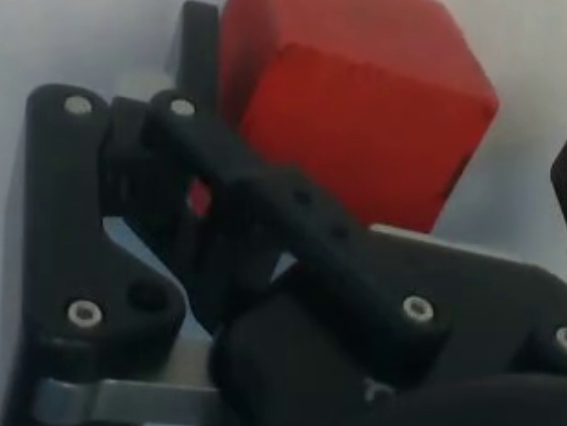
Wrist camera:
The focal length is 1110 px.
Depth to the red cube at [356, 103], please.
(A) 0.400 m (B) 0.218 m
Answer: B
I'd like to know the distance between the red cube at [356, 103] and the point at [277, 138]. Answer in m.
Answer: 0.017 m
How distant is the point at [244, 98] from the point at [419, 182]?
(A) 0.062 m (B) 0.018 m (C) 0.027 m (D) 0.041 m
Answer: D
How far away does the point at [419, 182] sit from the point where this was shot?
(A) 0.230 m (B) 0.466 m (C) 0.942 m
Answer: A
